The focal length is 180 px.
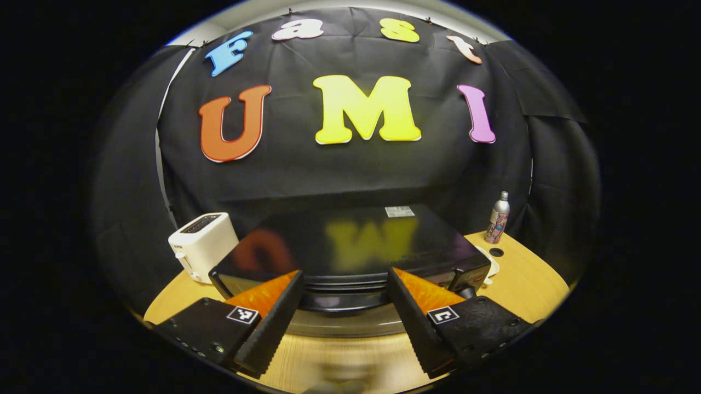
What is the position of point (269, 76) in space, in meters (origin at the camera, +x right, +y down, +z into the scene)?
(-0.271, -0.478, 0.404)

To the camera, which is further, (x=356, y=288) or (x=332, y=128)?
(x=332, y=128)

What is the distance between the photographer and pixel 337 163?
0.491 m

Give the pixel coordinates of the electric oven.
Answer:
(350, 249)

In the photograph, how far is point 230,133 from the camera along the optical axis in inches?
17.17

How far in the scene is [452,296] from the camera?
83mm

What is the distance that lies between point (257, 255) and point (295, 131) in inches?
16.50

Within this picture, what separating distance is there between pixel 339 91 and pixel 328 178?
0.316 m

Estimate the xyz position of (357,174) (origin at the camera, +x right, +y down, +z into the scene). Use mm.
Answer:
(26, -86, 502)

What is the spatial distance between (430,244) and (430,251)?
0.016m

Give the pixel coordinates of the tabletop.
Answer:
(531, 279)

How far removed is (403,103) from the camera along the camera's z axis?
465 millimetres

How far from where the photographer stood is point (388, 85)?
1.468 ft

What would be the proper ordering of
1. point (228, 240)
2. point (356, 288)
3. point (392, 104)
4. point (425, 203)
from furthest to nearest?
point (425, 203) → point (392, 104) → point (228, 240) → point (356, 288)

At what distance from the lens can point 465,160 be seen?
20.16 inches

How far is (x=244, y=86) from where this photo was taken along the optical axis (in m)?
0.398

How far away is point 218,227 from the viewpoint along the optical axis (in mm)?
351

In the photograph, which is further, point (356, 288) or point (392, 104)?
point (392, 104)

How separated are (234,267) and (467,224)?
748 mm
